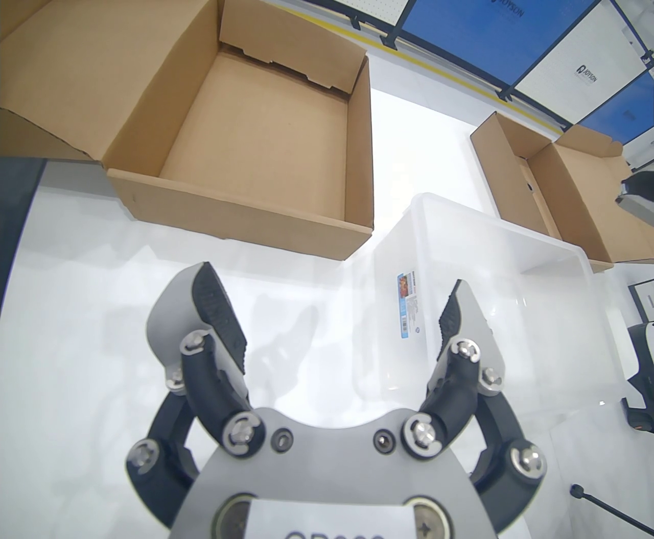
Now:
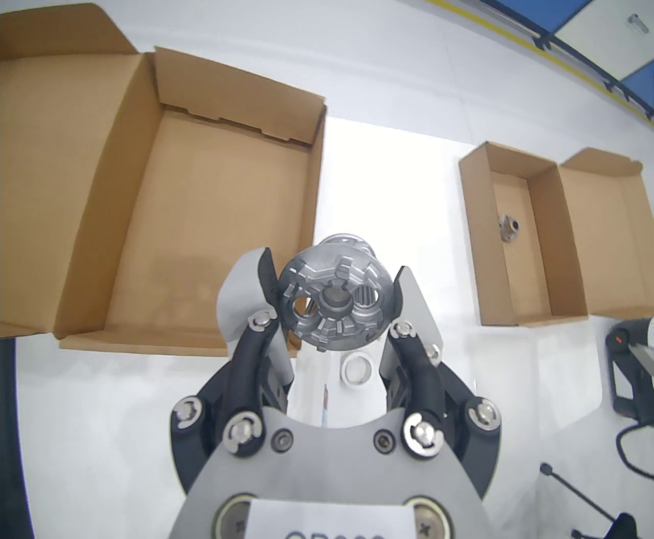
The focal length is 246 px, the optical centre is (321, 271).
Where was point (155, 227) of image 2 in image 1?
[206, 133]
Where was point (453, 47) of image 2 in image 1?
[431, 95]
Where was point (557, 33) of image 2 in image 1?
[516, 86]
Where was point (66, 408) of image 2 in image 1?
[75, 299]
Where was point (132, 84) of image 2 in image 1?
[204, 8]
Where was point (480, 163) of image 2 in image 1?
[492, 129]
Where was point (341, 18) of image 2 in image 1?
hidden
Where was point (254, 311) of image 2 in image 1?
moved
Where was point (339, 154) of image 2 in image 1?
hidden
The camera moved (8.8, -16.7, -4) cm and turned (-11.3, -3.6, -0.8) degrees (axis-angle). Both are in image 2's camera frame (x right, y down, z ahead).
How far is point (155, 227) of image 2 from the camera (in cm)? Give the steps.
Same point in image 1: (206, 133)
Lens distortion: small
Corrected for the turn = (206, 133) rotated by (11.3, 3.6, 0.8) degrees = (212, 64)
Disparity in y = 64 - 227 = -163 px
Pixels from centre = 64 - 271 = -207 px
Depth = (focal length * move down - pixels from centre * move ahead) / disparity = (246 * (-16.7) - (-207) * (-4)) / (-163) = (-4108.2 - 828) / (-163) = -4936.2 / (-163) = 30.3 cm
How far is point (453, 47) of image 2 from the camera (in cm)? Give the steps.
Same point in image 1: (431, 95)
Lens distortion: too large to triangulate
Depth: about 138.6 cm
